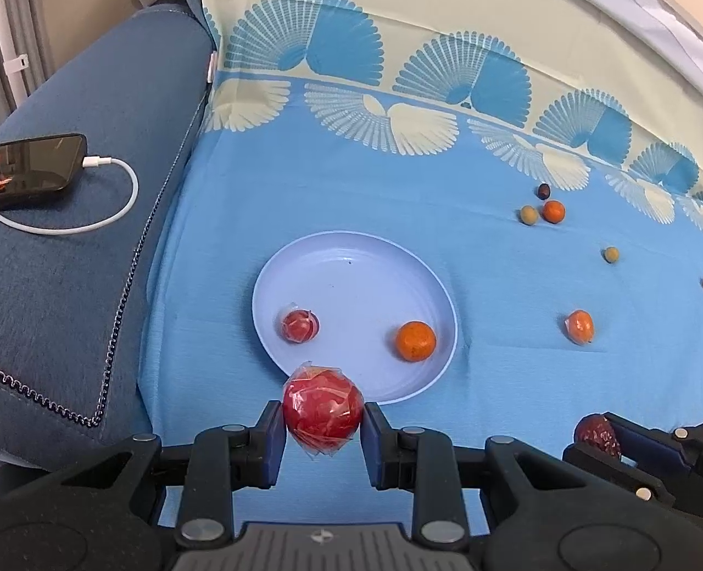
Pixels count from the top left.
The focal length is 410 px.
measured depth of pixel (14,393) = 16.9 centimeters
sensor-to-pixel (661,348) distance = 46.5 centimeters
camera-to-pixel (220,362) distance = 33.9 centimeters
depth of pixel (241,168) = 51.2 centimeters
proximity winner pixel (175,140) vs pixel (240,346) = pixel (240,346)
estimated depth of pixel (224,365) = 33.8 centimeters
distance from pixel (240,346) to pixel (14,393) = 20.6 centimeters
